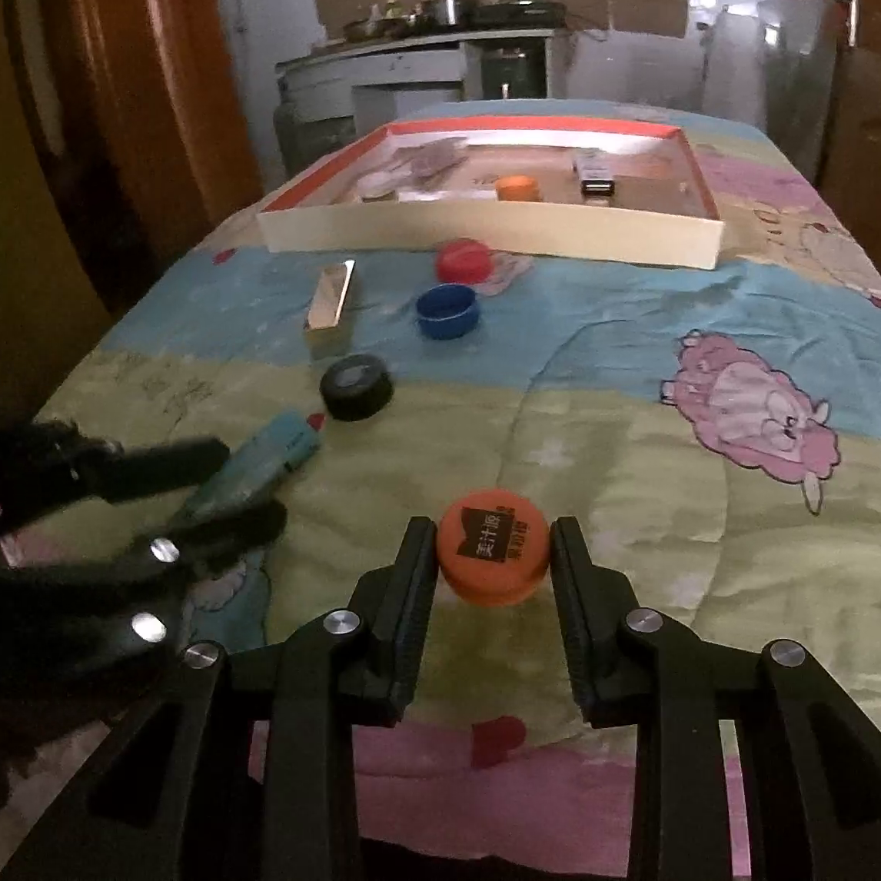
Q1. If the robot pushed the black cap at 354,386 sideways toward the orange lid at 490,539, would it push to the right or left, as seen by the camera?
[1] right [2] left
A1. [1] right

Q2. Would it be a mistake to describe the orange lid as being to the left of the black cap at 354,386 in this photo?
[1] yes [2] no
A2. [1] yes

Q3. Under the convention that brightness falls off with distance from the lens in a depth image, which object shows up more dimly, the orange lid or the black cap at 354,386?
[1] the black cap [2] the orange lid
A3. [1] the black cap

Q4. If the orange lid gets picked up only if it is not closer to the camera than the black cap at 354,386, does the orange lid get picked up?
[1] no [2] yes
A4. [1] no

